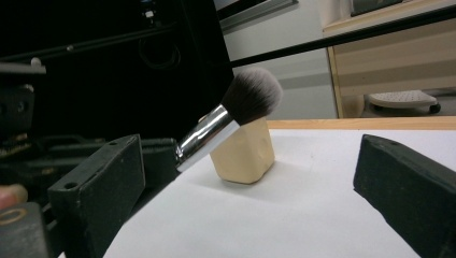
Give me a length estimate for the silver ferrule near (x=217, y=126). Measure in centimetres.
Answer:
about 4.5 centimetres
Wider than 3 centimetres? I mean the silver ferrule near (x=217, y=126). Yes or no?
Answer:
no
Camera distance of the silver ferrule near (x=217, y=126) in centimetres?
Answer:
about 15.0 centimetres
